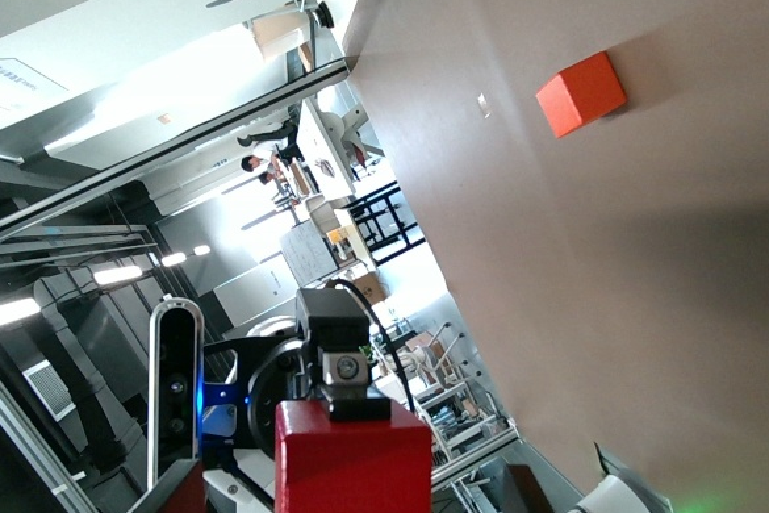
Determine the lateral and vertical displacement of the end effector required to align it with the red block near column 582, row 91 in the gripper's own frame. Use cm.
Just 17.5 cm to the right and 19.6 cm up.
How far is the red block near column 582, row 91 beyond where the jaws currently end, along the gripper axis, in cm?
It's 28.9 cm.
